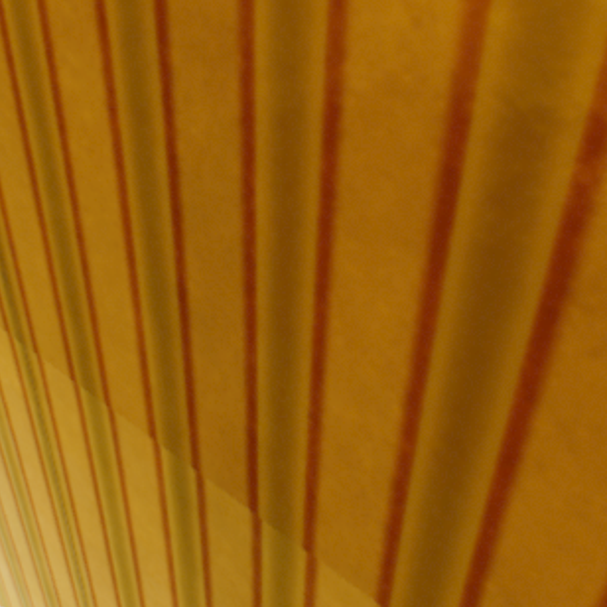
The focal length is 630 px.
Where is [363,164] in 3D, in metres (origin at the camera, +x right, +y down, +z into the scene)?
(0.04, -0.10, 0.42)

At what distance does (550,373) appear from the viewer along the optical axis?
43 cm

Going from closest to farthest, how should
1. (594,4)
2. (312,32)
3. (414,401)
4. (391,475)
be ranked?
(594,4)
(312,32)
(414,401)
(391,475)

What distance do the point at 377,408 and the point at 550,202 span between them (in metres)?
0.24

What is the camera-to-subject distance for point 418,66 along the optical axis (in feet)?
1.20

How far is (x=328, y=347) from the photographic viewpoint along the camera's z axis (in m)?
0.54

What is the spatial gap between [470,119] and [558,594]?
1.20 ft

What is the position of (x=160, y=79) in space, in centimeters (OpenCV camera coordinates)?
(-12, -19, 49)

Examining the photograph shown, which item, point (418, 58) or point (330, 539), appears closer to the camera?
point (418, 58)

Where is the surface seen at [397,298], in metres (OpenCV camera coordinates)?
(0.07, -0.01, 0.47)

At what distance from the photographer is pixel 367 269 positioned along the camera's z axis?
47cm

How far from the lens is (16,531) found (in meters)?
1.47

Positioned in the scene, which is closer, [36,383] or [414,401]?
[414,401]

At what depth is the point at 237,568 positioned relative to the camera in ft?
2.79

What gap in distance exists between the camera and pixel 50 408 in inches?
39.3

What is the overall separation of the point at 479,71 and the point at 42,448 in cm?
101

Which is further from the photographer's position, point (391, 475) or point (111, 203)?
point (111, 203)

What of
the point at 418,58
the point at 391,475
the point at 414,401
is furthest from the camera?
the point at 391,475

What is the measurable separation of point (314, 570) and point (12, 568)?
125cm

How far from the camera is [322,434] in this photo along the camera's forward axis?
60 cm

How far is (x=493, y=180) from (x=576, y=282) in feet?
0.25

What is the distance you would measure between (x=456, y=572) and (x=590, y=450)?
204 millimetres

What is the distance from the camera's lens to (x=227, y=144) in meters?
0.49
